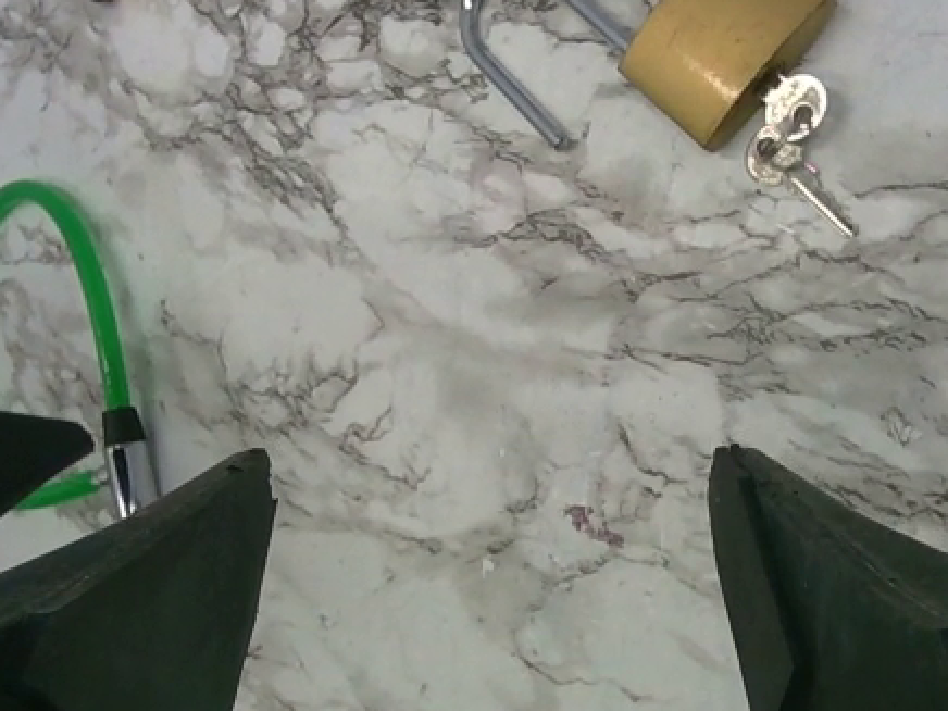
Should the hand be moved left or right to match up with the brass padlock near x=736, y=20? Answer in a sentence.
Aligning the TCP with the brass padlock near x=736, y=20 requires a shift to the right.
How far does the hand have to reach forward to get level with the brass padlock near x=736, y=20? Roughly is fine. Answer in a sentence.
Counting only the direction the gripper points, the brass padlock near x=736, y=20 is ahead of the jaw tips by 0.17 metres.
